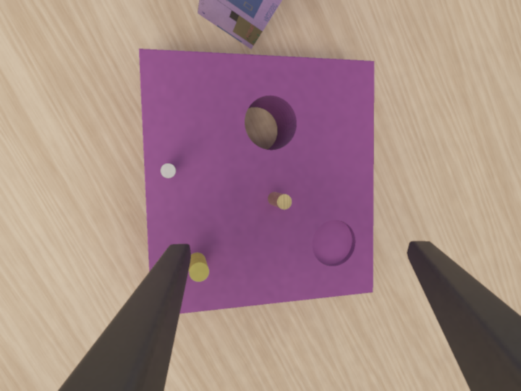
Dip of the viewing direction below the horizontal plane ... 76°
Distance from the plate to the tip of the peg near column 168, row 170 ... 0.028 metres
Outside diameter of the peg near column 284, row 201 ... 0.006 metres
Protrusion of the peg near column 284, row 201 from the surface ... 0.015 metres
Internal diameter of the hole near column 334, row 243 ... 0.021 metres
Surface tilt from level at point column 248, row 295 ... 0°
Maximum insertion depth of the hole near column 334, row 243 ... 0.003 metres
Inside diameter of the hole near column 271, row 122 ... 0.023 metres
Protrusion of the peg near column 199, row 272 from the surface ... 0.016 metres
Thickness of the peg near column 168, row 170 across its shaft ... 0.005 metres
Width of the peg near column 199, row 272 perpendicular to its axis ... 0.007 metres
